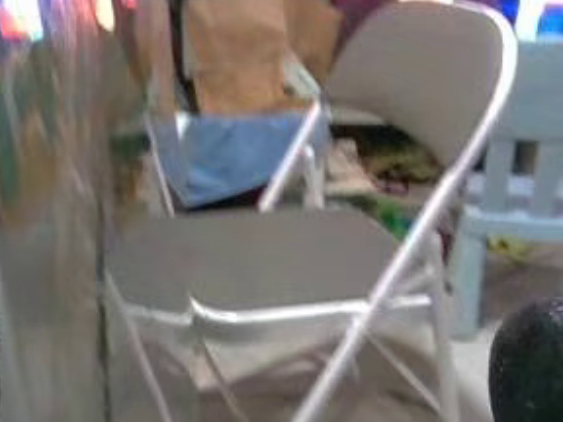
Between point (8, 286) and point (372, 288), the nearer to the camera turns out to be point (8, 286).
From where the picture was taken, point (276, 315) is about 940 millimetres away.
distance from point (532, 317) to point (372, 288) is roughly 926 millimetres
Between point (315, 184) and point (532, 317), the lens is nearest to point (532, 317).
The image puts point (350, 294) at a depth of 996 millimetres.
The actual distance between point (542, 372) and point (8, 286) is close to 115 millimetres.
